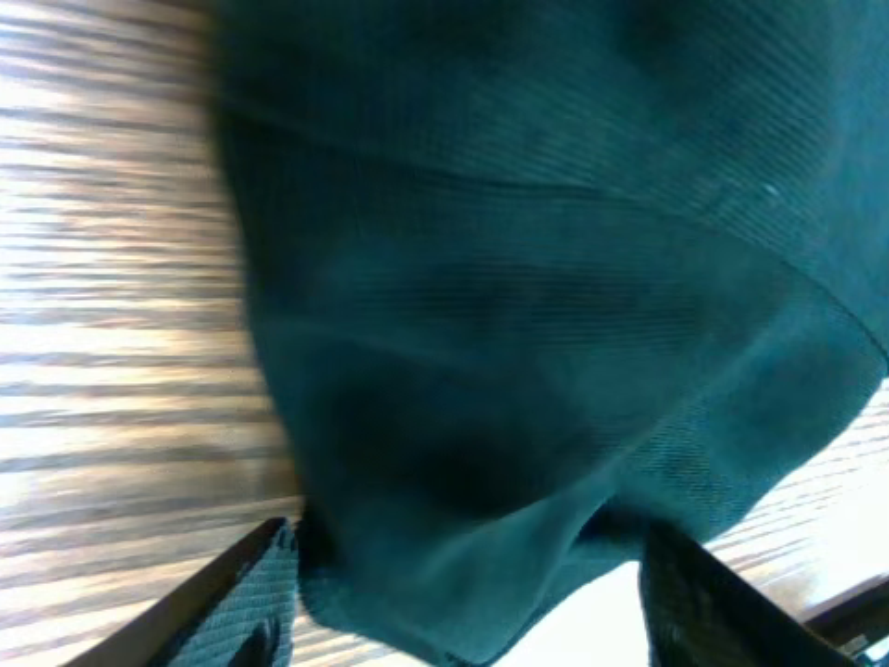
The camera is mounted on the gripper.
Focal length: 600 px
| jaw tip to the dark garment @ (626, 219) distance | 57 mm. |
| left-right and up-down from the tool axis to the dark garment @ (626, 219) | Right: 25 mm, then up: 47 mm. |
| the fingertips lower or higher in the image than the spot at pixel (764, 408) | Lower. |
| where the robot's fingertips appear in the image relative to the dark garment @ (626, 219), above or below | Below. |
